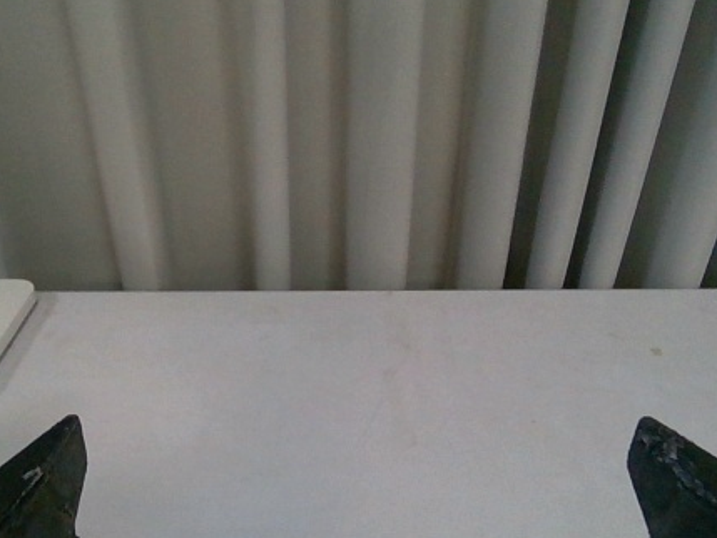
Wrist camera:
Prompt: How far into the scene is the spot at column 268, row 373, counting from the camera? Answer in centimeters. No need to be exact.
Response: 53 centimeters

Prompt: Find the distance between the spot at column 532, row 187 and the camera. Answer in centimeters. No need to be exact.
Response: 64 centimeters

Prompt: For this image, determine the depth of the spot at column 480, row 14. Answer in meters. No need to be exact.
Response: 0.56 meters

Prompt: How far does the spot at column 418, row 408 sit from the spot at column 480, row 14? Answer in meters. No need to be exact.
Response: 0.32 meters

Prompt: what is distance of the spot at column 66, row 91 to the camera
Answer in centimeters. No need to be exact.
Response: 58 centimeters

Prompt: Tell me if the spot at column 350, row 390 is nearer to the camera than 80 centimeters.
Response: yes

